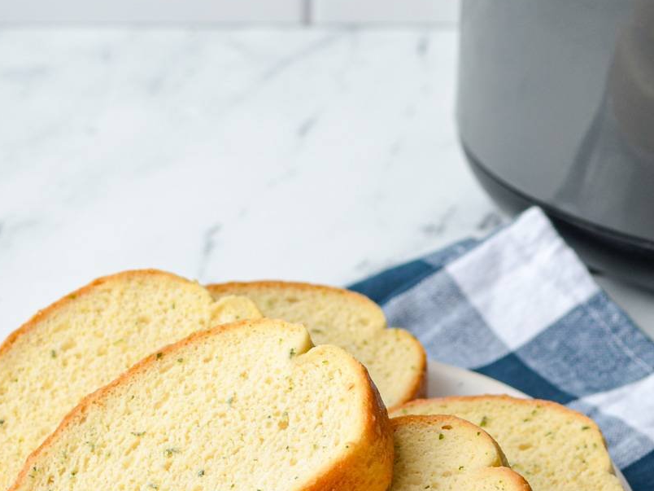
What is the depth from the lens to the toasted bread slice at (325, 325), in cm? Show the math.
Edges: (214, 283), (405, 403)
Physical size across the view ≈ 6.8 cm
Size in pixels = sqrt((405 - 214)^2 + (403 - 283)^2) = 226 px
Focal length ≈ 3120 px
Distance = focal length * physical size / size in pixels = 3120 * 6.8 / 226 = 93.9 cm
